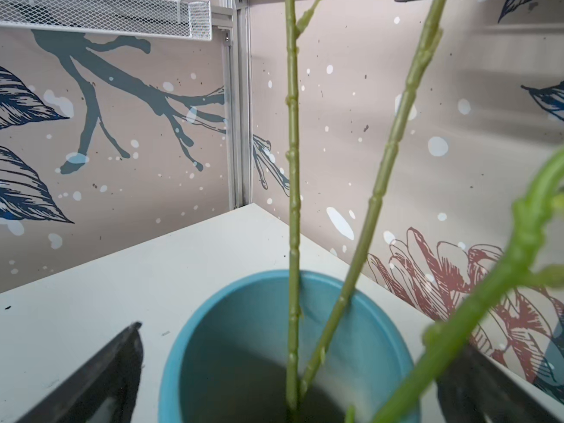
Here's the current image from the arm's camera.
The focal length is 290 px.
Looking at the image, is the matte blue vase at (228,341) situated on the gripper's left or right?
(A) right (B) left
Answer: (B)
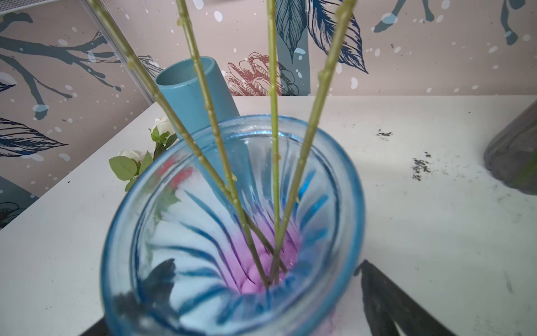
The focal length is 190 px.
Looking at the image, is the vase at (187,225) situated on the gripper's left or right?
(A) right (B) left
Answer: (B)
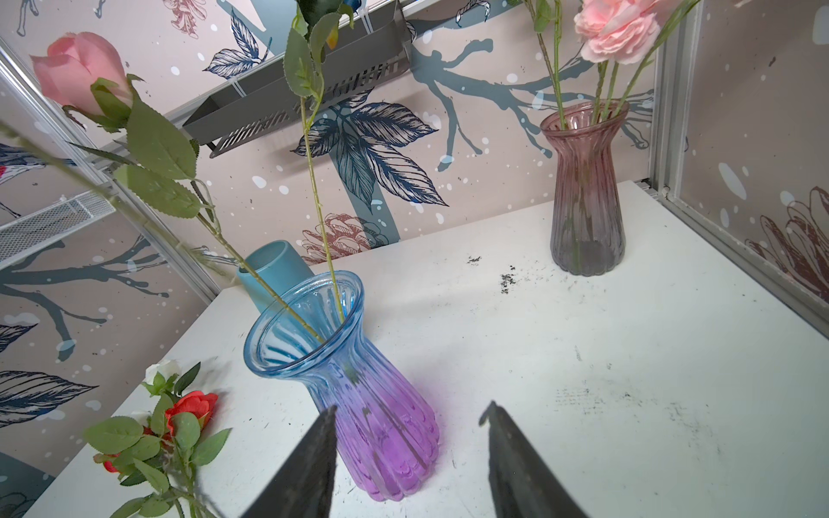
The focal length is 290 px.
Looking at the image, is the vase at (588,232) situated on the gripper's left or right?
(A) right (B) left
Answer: (A)
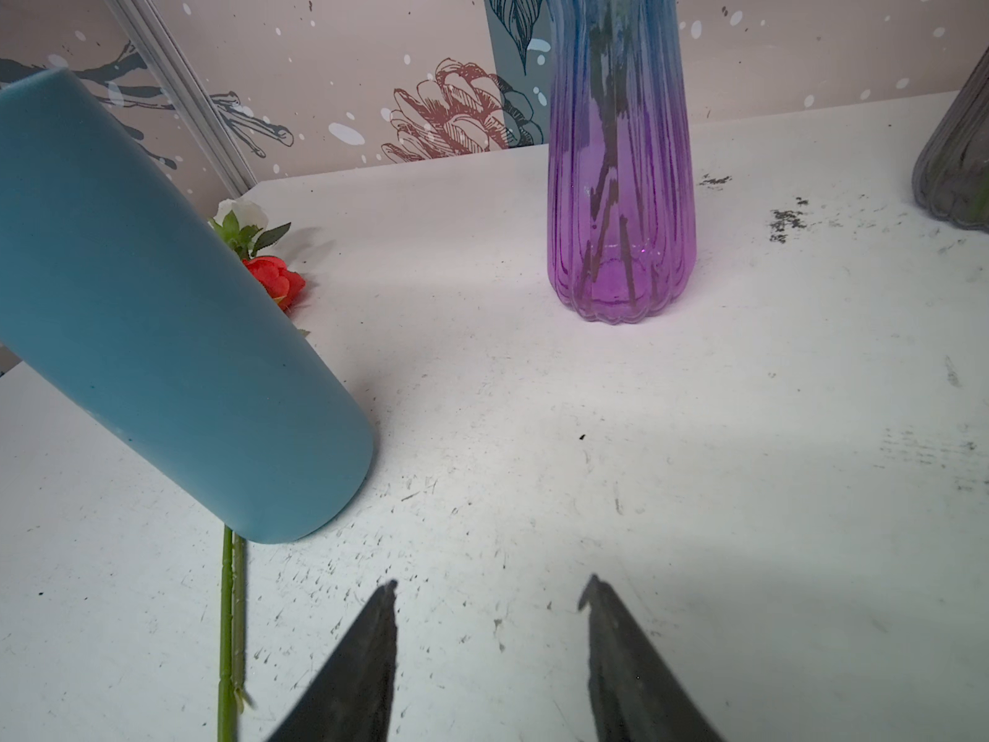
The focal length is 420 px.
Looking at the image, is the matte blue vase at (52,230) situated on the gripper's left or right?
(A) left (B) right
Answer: (A)
